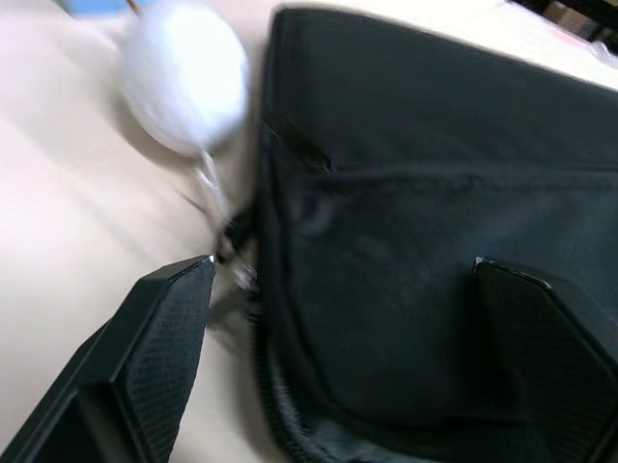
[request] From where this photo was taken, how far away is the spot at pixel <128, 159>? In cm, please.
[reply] approximately 16.8 centimeters
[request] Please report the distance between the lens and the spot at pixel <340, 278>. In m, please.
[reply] approximately 0.096 meters
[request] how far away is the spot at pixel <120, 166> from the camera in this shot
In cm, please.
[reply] approximately 16.5 centimeters
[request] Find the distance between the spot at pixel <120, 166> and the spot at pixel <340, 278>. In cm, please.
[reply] approximately 12.1 centimeters
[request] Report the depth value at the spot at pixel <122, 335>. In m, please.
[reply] approximately 0.062 meters
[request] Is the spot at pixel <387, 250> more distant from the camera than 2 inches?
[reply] yes
